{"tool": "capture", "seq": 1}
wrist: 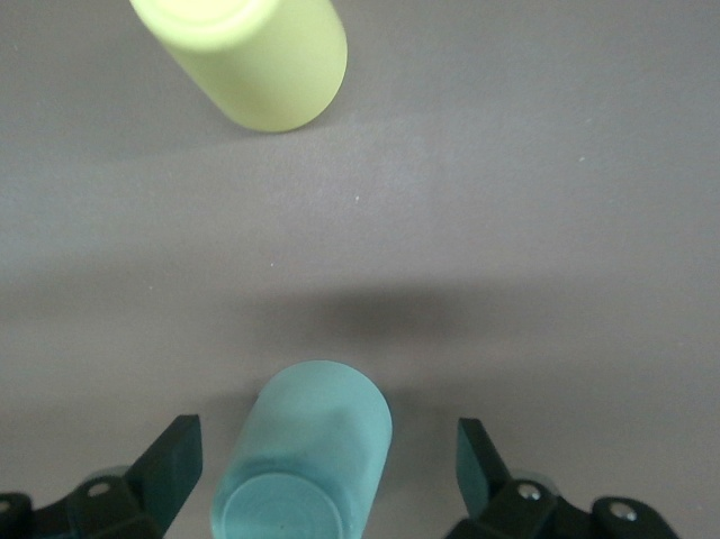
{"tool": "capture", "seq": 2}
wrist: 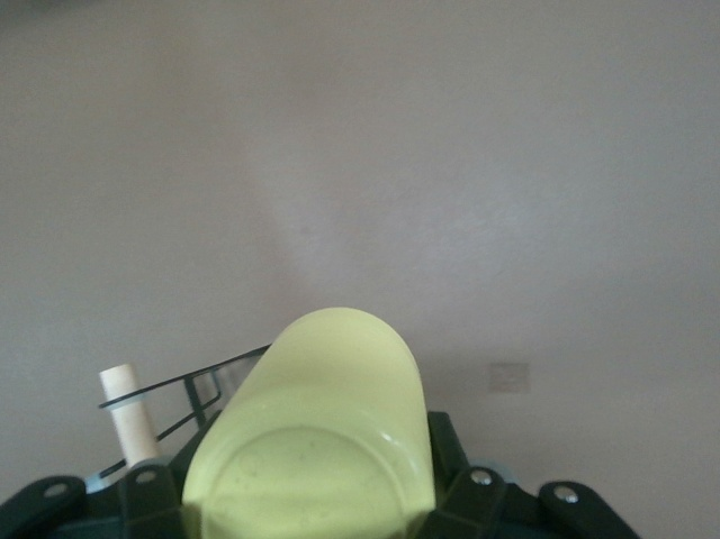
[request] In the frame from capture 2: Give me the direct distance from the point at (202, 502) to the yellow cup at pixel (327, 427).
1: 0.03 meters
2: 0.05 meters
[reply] 1: 0.03 meters
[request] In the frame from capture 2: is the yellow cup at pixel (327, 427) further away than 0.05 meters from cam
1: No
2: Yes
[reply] 2: Yes
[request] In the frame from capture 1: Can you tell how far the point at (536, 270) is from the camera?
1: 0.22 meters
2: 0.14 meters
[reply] 1: 0.22 meters
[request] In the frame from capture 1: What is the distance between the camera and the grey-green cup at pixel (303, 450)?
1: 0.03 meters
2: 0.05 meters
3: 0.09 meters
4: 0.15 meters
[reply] 4: 0.15 meters
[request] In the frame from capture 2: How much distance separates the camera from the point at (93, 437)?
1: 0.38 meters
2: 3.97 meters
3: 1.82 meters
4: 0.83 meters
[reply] 1: 0.38 meters
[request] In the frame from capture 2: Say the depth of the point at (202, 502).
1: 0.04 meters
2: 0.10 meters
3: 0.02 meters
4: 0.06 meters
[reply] 2: 0.10 meters
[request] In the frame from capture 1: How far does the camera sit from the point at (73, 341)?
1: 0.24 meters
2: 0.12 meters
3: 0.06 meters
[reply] 1: 0.24 meters
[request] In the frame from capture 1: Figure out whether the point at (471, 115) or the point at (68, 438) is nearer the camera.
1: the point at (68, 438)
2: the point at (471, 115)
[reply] 2: the point at (471, 115)
